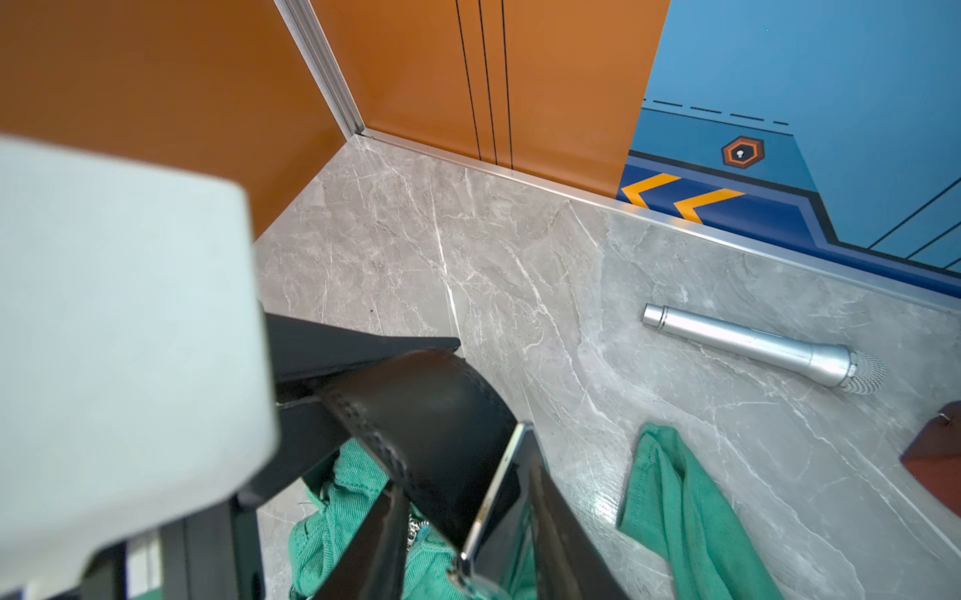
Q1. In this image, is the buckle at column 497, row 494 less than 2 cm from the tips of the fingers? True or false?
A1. True.

